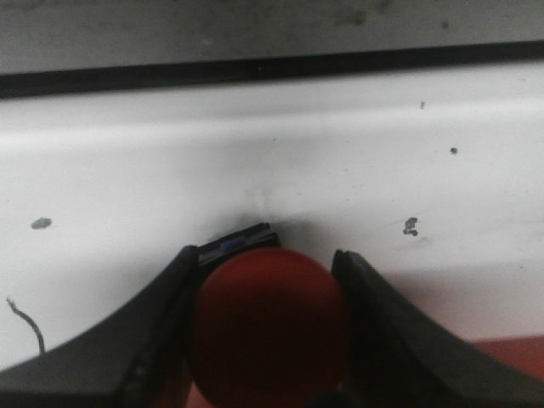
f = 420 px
Input: Between pixel [60, 381] and pixel [255, 206], which is at greater depth?
Output: The farther one is pixel [255, 206].
Input: How much distance separates the camera from pixel [280, 160]? (in cm)
Output: Close to 16.9 cm.
Input: Order pixel [322, 218] and pixel [113, 386] by distance to the camera: which is closest?
Output: The closer one is pixel [113, 386].
Input: Say the depth of pixel [291, 328]. (in cm)
Output: About 9.5 cm.
